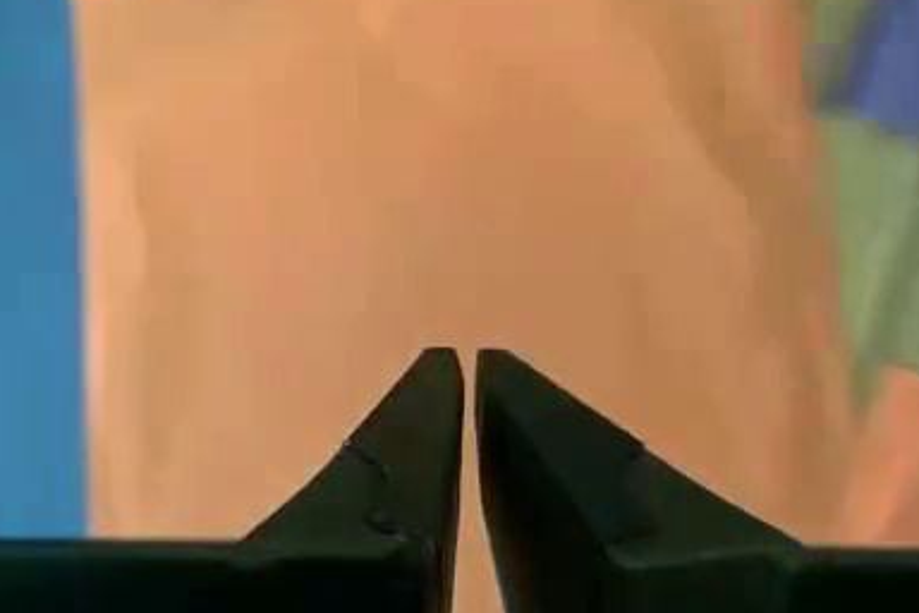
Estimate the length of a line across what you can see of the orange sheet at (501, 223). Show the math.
True size ≈ 23.1 cm
Edge pixels: (84, 236), (816, 214)
Size in pixels = √((816 - 84)² + (236 - 214)²) = 732 px
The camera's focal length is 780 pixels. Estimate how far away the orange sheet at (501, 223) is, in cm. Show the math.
Depth = focal length × true size / size in pixels = 780 × 23.1 / 732 = 24.6 cm
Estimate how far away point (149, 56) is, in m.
0.261
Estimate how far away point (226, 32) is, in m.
0.259
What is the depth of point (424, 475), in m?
0.069
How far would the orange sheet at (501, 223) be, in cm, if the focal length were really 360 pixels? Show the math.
Depth = focal length × true size / size in pixels = 360 × 23.1 / 732 = 11.4 cm
